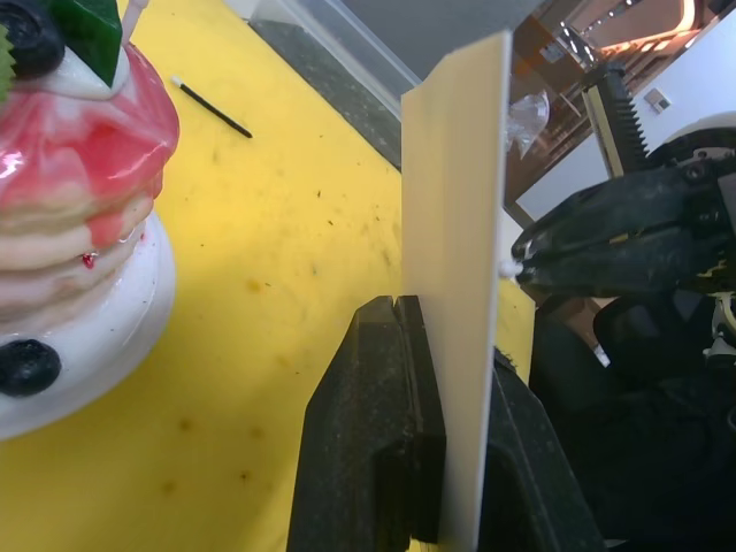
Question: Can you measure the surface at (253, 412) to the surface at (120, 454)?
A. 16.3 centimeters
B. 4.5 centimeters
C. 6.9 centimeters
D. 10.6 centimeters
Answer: B.

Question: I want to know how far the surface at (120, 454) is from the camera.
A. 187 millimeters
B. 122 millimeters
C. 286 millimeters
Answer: B.

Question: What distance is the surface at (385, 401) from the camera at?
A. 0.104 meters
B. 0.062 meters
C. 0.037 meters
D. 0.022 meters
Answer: B.

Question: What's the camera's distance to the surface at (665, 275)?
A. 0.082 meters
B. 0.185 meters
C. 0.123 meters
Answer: C.

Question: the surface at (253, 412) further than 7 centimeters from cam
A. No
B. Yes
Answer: B.

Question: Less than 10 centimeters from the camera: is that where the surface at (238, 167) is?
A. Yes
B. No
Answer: B.

